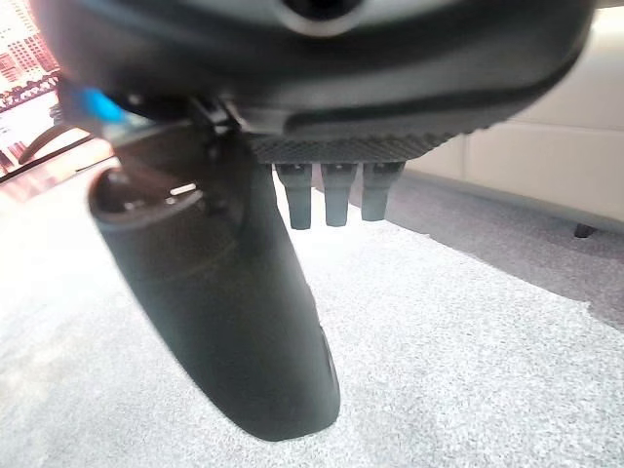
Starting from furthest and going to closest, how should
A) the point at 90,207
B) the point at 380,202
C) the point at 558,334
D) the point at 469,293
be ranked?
the point at 469,293
the point at 558,334
the point at 380,202
the point at 90,207

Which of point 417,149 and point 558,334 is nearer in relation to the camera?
point 417,149

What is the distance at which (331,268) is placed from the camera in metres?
0.675

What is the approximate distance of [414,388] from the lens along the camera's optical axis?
1.372 feet

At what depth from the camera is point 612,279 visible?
440 millimetres

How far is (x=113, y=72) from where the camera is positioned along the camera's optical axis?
1.85 inches

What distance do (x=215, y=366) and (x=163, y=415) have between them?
0.597 meters

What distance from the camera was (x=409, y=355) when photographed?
18.02 inches

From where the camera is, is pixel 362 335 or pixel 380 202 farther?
pixel 362 335

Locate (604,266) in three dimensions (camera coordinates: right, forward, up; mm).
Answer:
(464, 460, -38)

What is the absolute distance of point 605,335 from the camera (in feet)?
1.269

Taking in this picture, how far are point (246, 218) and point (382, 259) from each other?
1.994 feet

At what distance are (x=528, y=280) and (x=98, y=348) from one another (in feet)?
3.071

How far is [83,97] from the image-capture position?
0.051m

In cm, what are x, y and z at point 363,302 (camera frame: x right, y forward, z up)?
(10.0, 56.6, -11.6)

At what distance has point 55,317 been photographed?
35.31 inches

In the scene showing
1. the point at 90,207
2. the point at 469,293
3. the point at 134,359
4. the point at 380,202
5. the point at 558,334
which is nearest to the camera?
the point at 90,207

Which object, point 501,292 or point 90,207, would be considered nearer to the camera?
point 90,207

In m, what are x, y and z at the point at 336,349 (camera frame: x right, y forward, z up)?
(0.044, 0.509, -0.185)

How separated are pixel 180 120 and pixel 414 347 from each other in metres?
0.488

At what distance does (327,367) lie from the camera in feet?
0.277

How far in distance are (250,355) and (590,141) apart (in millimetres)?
526

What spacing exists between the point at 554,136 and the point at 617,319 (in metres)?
0.267
